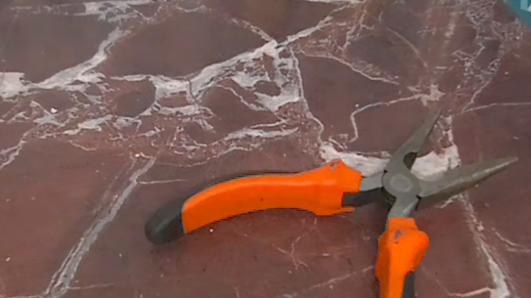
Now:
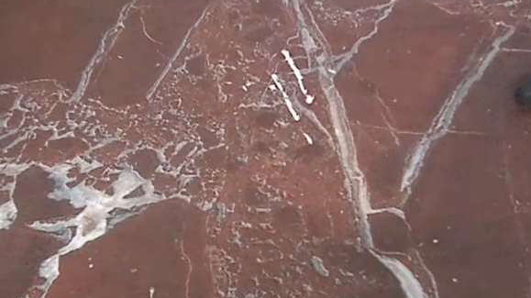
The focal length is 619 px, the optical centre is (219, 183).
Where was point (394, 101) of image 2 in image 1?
[7, 260]
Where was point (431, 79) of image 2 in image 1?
[55, 227]
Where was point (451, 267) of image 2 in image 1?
out of view
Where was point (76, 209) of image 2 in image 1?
out of view
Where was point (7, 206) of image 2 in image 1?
out of view
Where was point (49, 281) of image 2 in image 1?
out of view
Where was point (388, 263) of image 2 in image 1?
out of view
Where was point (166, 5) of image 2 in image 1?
out of view
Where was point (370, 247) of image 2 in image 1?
out of view
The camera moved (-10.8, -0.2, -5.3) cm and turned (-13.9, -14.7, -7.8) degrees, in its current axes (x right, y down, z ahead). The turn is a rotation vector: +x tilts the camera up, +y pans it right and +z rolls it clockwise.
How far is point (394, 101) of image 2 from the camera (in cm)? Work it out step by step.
In image 1: (7, 260)
Lens distortion: small, but non-square pixels can throw off triangulation
Depth ≈ 31.7 cm
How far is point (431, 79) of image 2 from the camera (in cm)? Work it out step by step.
In image 1: (55, 227)
Lens distortion: small, but non-square pixels can throw off triangulation
Depth ≈ 32.0 cm
